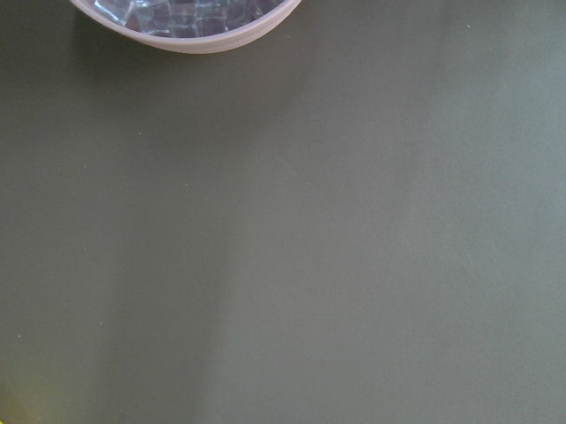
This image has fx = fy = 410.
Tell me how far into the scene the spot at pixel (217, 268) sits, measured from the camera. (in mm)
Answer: 342 mm.
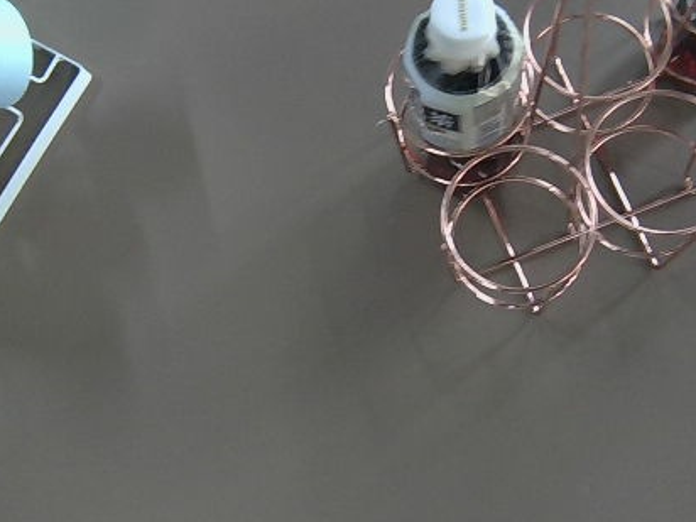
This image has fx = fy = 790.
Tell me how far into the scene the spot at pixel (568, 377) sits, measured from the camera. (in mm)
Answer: 519 mm.
